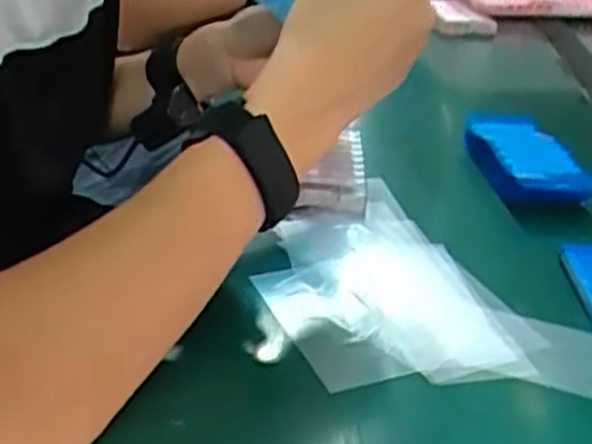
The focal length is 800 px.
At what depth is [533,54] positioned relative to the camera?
3.740 ft

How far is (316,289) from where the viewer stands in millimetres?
461

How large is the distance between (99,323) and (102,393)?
0.036 meters

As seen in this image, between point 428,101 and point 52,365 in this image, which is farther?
point 428,101

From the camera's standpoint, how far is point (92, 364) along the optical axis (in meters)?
0.327

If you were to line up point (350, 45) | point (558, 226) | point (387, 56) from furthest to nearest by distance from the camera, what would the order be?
point (558, 226), point (387, 56), point (350, 45)

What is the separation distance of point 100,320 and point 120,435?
0.058m

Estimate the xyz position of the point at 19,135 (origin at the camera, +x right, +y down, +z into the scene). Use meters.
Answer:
(-0.179, -0.056, 0.510)

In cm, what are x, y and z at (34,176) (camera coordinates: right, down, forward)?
(-18.9, -3.3, 56.8)

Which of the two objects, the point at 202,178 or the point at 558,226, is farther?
the point at 558,226

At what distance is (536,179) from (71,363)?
14.68 inches

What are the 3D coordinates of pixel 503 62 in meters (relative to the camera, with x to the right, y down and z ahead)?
(0.290, -0.223, 1.125)

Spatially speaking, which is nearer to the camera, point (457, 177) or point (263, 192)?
point (263, 192)

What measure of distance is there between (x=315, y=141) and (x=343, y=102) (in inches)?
1.18

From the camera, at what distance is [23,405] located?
31.8cm

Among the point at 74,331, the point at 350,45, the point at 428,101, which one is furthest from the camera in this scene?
the point at 428,101

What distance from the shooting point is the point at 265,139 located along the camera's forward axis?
0.372 meters

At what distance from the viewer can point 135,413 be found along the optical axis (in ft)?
1.148

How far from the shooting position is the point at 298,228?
51.5 centimetres

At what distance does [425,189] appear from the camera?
1.214 meters

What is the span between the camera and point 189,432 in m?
0.352

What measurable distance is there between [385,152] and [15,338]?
2.834 feet

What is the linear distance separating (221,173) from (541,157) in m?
0.336
